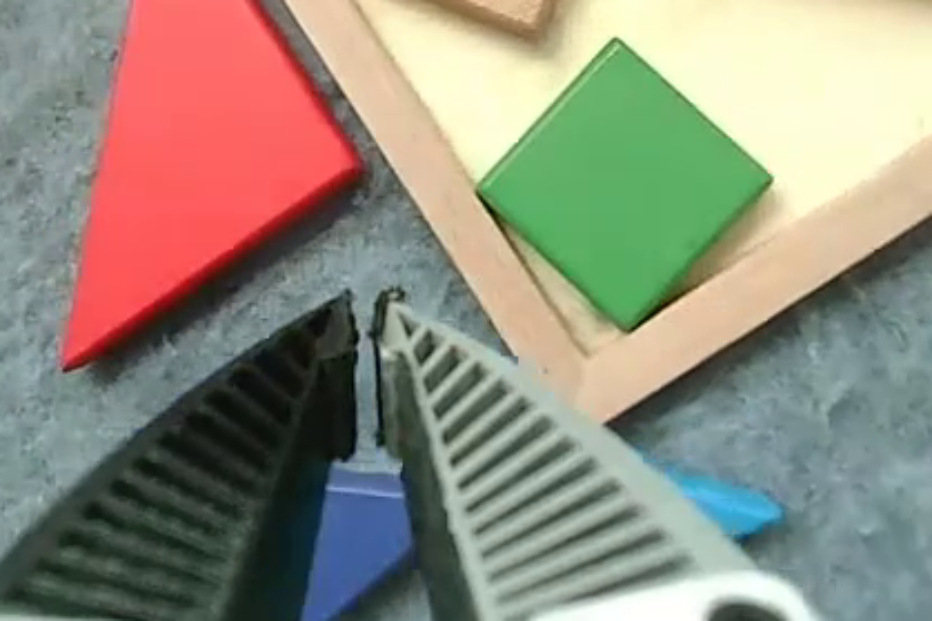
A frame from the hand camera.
For a robot that picked up the green square, which way would it carry it to reach the red triangle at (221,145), left or right in the frame?
A. right
B. left
-> B. left
Looking at the gripper camera image, is the green square narrower than 1.7 cm?
A. Yes
B. No
-> B. No
